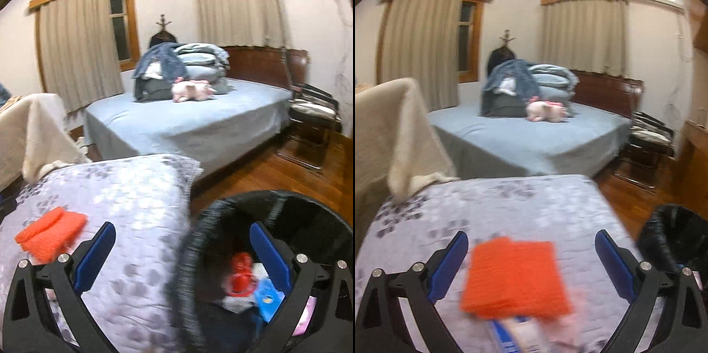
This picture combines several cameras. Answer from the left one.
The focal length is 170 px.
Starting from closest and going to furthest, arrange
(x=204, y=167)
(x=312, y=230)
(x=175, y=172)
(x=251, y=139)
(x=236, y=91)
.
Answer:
1. (x=312, y=230)
2. (x=175, y=172)
3. (x=204, y=167)
4. (x=251, y=139)
5. (x=236, y=91)

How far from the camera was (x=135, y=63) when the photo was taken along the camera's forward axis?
2.24 metres

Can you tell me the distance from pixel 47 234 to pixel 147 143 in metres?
0.50

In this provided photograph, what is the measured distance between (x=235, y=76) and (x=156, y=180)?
7.905 feet

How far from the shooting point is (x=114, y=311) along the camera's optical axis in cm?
15.7

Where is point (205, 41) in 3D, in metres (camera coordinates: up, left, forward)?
(2.224, -0.461, 2.042)

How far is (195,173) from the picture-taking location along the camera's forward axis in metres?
0.49

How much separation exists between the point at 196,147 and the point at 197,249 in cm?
63.3

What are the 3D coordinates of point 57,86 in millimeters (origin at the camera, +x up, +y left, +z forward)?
(1255, 1680, 1624)

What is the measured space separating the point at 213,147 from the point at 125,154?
17.61 inches

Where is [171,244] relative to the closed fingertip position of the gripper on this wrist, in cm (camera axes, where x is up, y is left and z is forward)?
(-7.0, 1.5, 11.9)

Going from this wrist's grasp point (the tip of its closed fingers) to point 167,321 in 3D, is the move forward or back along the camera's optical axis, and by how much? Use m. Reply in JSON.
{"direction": "forward", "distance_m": 0.023}

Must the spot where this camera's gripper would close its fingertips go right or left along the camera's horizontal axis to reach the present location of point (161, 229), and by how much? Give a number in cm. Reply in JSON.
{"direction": "left", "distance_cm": 3.2}

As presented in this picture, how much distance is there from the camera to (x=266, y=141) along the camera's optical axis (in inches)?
46.38

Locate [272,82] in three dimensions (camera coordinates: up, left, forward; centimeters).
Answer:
(121.4, -122.4, 163.8)

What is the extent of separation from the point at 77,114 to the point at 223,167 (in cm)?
227.3

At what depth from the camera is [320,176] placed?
0.96m

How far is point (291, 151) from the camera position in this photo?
1.27m

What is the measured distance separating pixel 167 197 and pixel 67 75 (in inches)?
97.77

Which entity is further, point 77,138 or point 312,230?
point 77,138

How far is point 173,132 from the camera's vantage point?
69.2 centimetres

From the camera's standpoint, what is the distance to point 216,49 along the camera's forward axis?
40.94 inches

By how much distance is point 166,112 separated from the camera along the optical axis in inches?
35.23

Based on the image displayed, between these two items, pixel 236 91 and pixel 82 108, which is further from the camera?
pixel 82 108

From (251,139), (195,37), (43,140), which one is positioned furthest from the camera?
(195,37)

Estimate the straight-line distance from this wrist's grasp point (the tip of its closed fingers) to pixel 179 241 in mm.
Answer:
152

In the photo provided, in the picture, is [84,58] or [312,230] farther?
[84,58]
